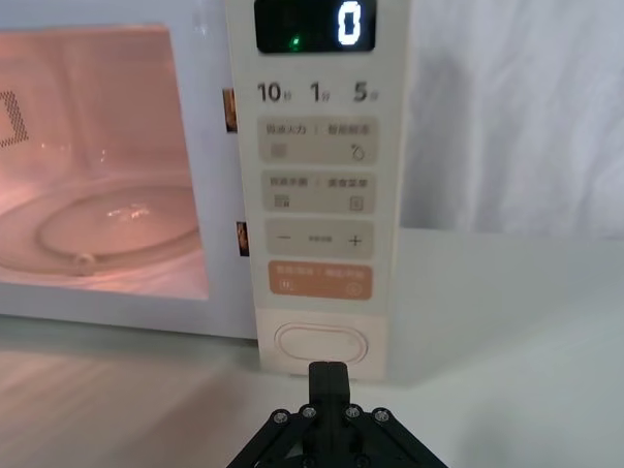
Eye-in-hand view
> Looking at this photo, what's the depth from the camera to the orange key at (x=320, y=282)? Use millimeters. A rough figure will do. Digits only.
232
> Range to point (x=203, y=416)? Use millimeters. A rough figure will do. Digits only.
253
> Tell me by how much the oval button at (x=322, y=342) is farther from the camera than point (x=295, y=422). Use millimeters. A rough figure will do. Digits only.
114
